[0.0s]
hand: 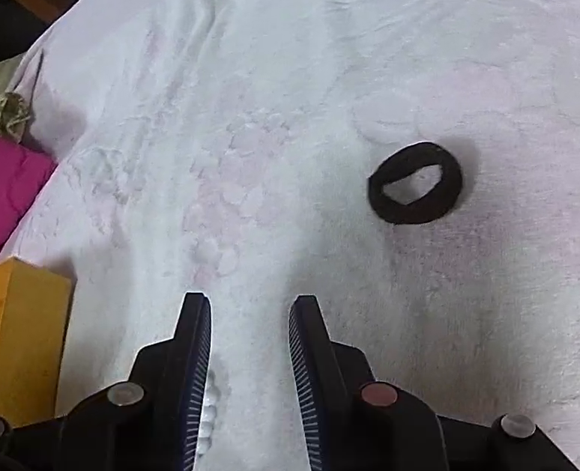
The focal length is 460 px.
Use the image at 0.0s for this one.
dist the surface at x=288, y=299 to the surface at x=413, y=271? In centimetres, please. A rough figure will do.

7 cm

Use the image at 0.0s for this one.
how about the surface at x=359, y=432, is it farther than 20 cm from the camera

No

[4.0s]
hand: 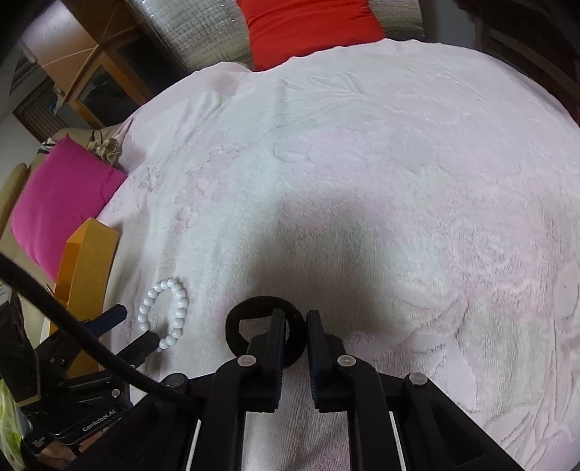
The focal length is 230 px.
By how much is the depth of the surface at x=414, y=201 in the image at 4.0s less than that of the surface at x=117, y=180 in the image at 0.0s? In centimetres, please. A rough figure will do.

27 cm

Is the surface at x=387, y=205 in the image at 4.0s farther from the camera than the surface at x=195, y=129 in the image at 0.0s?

No

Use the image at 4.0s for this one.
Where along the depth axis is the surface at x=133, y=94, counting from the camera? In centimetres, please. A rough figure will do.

66 cm

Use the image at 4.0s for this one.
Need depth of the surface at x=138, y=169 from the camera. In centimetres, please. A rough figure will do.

45 cm

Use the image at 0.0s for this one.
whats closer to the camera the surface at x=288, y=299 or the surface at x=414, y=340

The surface at x=414, y=340

